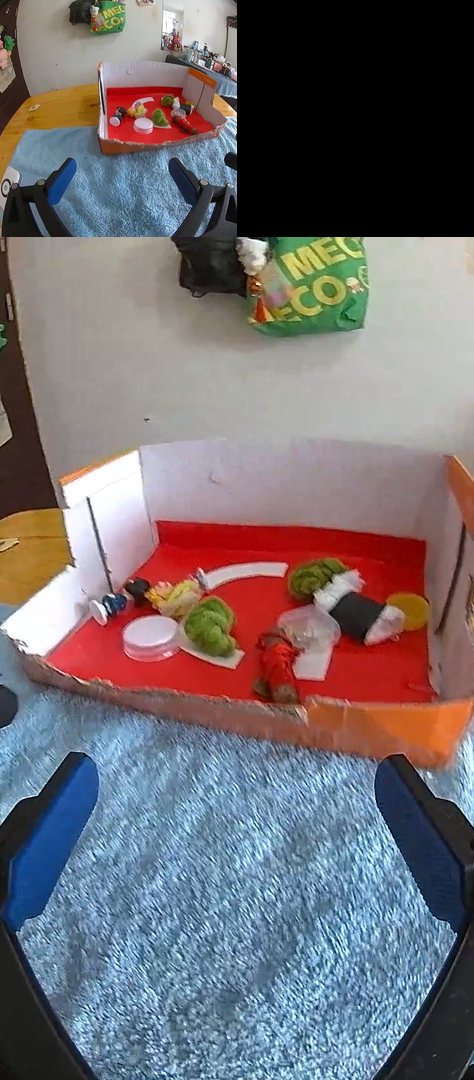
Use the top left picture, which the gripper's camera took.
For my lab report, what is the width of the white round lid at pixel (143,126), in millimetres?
39 millimetres.

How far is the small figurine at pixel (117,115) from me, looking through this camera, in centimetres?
23.0 centimetres.

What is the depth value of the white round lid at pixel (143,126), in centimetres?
21.4 centimetres.

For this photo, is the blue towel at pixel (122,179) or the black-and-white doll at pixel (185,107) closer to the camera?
The blue towel.

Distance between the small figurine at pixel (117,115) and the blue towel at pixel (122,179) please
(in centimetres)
12.7 centimetres.

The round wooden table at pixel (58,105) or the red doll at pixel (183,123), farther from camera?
The round wooden table.

